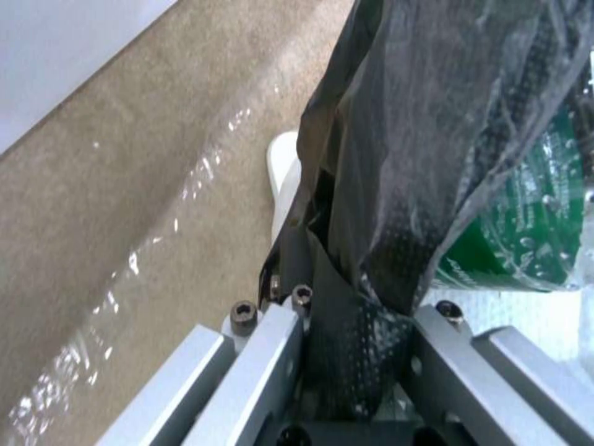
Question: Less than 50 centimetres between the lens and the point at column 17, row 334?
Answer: Yes.

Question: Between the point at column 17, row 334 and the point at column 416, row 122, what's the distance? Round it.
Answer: ~40 centimetres.

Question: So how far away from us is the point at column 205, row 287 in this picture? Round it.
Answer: ~40 centimetres.

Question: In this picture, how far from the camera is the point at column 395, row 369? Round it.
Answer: ~8 centimetres.

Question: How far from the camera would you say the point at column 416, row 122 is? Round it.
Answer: ~7 centimetres.

